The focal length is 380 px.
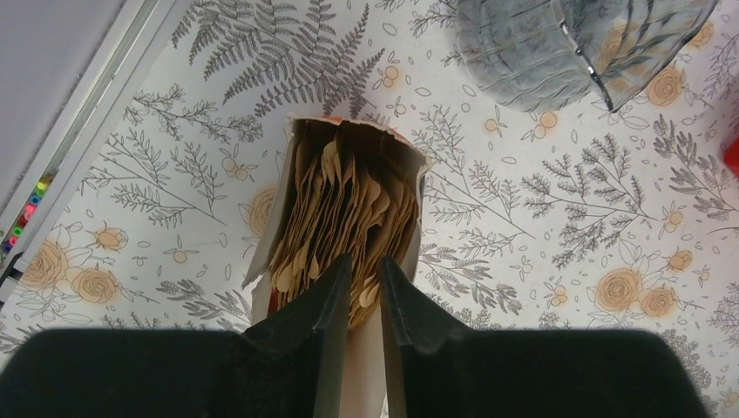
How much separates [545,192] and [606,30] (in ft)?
0.379

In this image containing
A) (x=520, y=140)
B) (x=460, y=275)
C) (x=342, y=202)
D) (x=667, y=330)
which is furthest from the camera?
(x=667, y=330)

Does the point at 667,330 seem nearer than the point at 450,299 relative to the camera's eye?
No

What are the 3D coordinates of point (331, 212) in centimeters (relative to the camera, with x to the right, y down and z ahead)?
(-1.6, 0.0, 15.1)

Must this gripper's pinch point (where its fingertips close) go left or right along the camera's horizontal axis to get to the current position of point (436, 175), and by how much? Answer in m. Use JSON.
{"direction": "right", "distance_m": 0.048}

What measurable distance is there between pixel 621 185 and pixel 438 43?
17.6 cm

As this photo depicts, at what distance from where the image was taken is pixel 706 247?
0.997ft

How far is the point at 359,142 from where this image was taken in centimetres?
15.2

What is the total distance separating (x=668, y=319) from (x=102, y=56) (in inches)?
19.67

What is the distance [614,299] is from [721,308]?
0.102m

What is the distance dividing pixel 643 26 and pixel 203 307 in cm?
33.3

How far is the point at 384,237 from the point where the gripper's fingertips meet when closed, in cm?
1.3

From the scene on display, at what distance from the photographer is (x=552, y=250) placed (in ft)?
0.956

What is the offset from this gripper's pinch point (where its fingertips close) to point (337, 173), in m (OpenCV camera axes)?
(-0.011, -0.034, -0.002)

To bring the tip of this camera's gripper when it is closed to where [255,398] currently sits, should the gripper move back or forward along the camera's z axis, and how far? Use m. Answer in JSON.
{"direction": "back", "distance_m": 0.110}

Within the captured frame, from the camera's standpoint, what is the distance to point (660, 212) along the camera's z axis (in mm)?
292

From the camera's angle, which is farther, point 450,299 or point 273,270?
point 450,299

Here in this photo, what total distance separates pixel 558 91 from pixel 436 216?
0.370ft

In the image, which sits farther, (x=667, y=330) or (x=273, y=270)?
(x=667, y=330)

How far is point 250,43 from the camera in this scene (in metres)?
0.235

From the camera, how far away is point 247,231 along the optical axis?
26.6 cm

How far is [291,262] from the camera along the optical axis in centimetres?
15.7

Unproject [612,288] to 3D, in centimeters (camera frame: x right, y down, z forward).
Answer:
(19.8, 6.2, 30.6)

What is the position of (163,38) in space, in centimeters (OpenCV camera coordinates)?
(-12.9, -10.9, 23.1)

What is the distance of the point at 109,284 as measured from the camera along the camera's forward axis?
0.874 ft

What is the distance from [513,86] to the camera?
0.224m

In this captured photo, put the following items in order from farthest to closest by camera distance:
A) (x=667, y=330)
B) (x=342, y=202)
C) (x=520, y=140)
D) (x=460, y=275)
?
(x=667, y=330) > (x=460, y=275) > (x=520, y=140) > (x=342, y=202)
